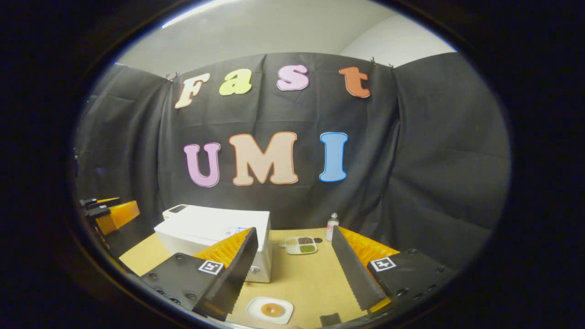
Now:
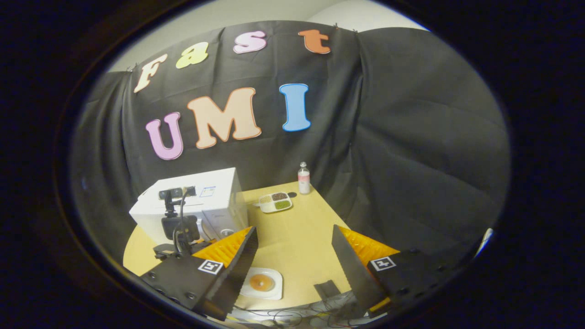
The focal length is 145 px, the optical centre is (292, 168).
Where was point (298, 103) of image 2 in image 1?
[336, 153]
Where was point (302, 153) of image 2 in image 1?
[334, 203]
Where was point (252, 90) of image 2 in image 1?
[294, 136]
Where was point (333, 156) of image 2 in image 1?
[364, 205]
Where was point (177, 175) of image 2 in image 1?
[209, 204]
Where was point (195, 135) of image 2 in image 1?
[233, 171]
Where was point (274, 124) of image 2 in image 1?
[312, 172]
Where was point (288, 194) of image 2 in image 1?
[314, 240]
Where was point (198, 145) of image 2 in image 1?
[235, 181]
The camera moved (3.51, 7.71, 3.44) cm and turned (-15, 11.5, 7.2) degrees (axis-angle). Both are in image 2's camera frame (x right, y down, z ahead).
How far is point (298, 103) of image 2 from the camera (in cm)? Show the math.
In image 1: (336, 153)
Lens distortion: too large to triangulate
Estimated depth ≈ 70.5 cm
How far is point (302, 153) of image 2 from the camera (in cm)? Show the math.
In image 1: (334, 203)
Lens distortion: too large to triangulate
Estimated depth ≈ 82.5 cm
